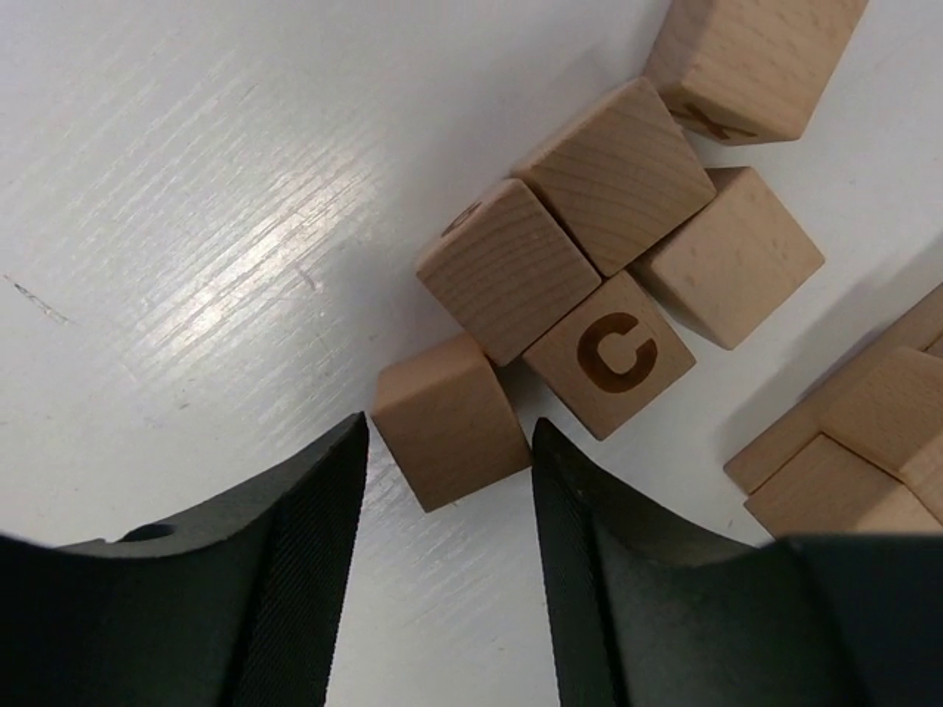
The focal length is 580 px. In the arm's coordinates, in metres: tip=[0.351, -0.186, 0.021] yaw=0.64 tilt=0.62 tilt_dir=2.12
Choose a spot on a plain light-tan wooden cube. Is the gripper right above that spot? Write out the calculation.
Plain light-tan wooden cube: pixel (741, 257)
Spot straight below the gripper: (446, 425)
Gap right in the image ≈ 0.066 m
Gap up in the image ≈ 0.045 m
Image right, in the arm's axes = (cos(yaw), sin(yaw)) = (cos(0.64), sin(0.64)) = (0.802, 0.597)
Image up, in the arm's axes = (-sin(yaw), cos(yaw)) = (-0.597, 0.802)
Move = gap right × image right + gap up × image up = 0.066 × (0.802, 0.597) + 0.045 × (-0.597, 0.802) = (0.026, 0.075) m
Target = tip + move = (0.351, -0.186) + (0.026, 0.075) = (0.377, -0.111) m
Length of the move = √(0.026² + 0.075²) = 0.079 m
Lined up (within 0.02 m)? 0.079 ≥ 0.02, so no
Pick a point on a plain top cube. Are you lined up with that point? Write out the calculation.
Plain top cube: pixel (506, 268)
Spot straight below the gripper: (446, 425)
Gap right in the image ≈ 0.014 m
Gap up in the image ≈ 0.042 m
Image right, in the arm's axes = (cos(yaw), sin(yaw)) = (cos(0.64), sin(0.64)) = (0.802, 0.597)
Image up, in the arm's axes = (-sin(yaw), cos(yaw)) = (-0.597, 0.802)
Move = gap right × image right + gap up × image up = 0.014 × (0.802, 0.597) + 0.042 × (-0.597, 0.802) = (-0.014, 0.042) m
Target = tip + move = (0.351, -0.186) + (-0.014, 0.042) = (0.337, -0.144) m
Length of the move = √((-0.014)² + 0.042²) = 0.044 m
Lined up (within 0.02 m)? 0.044 ≥ 0.02, so no
